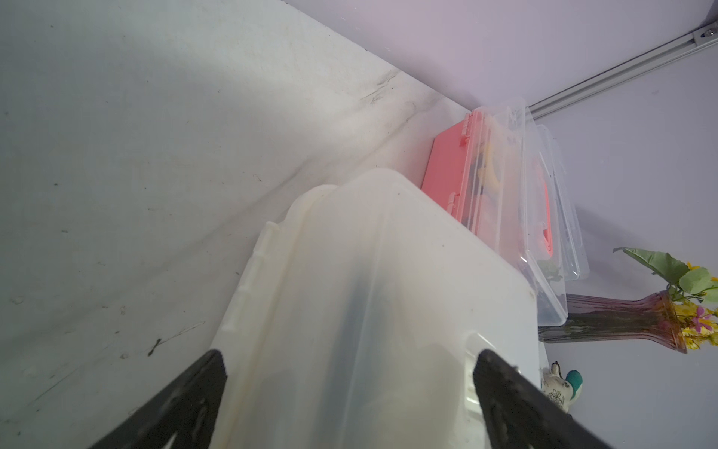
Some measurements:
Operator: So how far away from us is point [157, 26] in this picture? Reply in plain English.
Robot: About 0.170 metres.
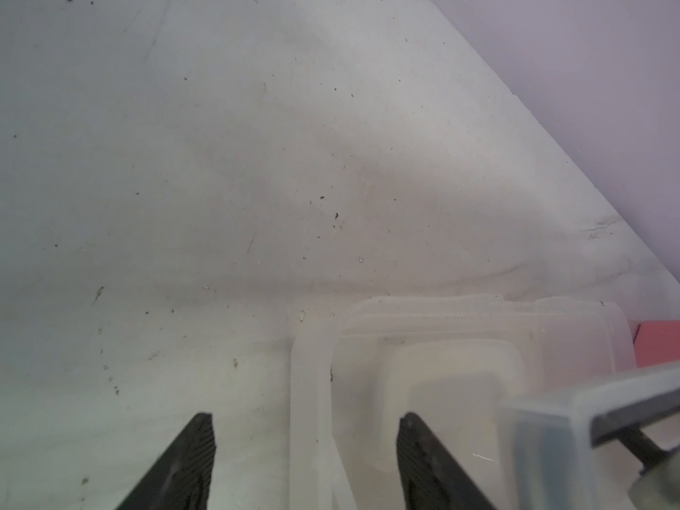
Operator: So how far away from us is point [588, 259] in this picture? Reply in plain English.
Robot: About 0.382 metres.
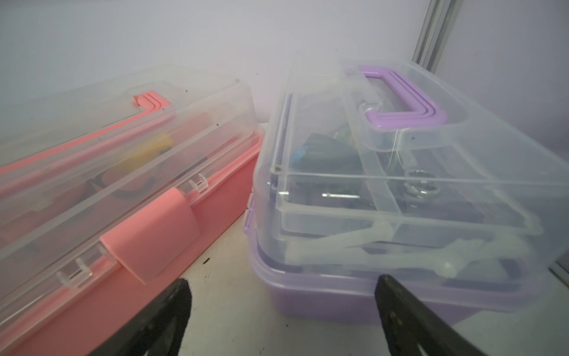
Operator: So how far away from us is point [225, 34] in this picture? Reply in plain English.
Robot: About 0.352 metres.
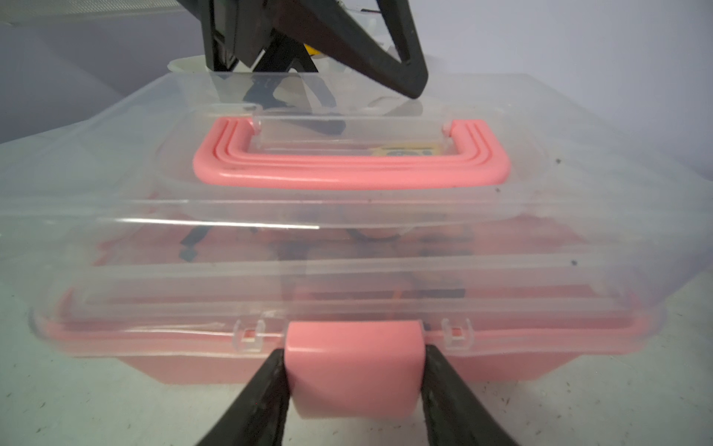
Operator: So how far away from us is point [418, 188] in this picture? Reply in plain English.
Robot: About 0.093 metres.
